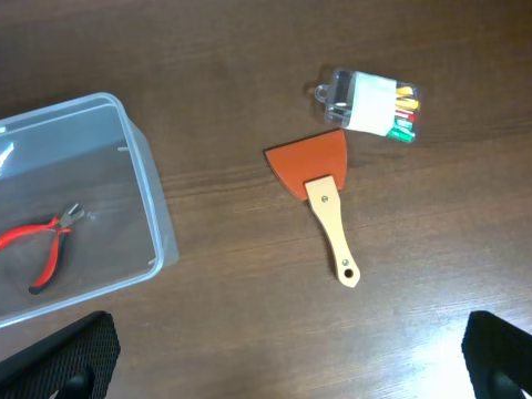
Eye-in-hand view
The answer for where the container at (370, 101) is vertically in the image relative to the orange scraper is up.
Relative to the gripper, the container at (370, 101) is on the right.
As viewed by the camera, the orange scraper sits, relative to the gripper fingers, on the right.
